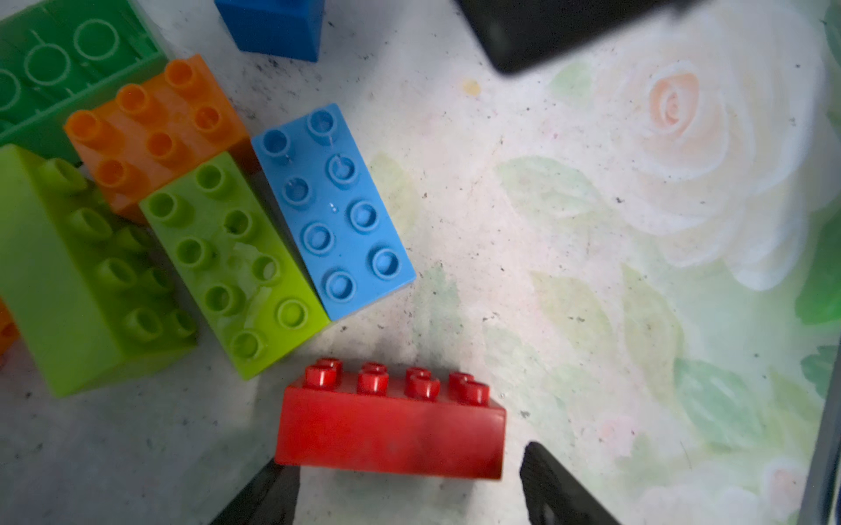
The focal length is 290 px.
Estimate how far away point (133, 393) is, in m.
0.10
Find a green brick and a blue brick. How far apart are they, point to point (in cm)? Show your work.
Green brick: pixel (249, 287), depth ≈ 8.9 cm
Blue brick: pixel (348, 245), depth ≈ 9.2 cm
Difference across the image ≈ 3.1 cm
Depth difference = 9.2 - 8.9 = 0.3 cm
Straight-line distance = √(difference across the image² + depth difference²) = √(3.1² + 0.3²) = 3.1 cm
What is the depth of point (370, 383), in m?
0.08
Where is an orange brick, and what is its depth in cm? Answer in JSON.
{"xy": [171, 123], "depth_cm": 9.1}
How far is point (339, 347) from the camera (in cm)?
11.0
